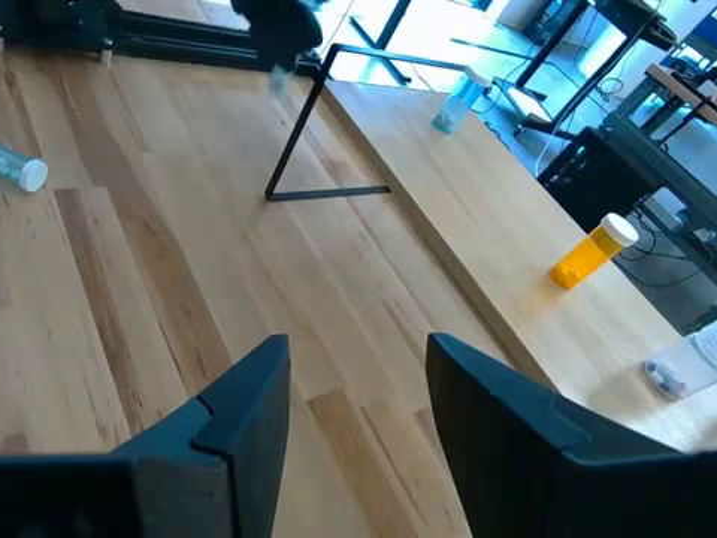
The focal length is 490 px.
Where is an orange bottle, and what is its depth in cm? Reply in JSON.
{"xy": [614, 236], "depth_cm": 33.9}
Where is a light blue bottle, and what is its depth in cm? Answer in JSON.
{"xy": [23, 169], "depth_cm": 39.1}
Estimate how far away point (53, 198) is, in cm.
40.9
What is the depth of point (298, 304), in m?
0.451
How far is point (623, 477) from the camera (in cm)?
4.8
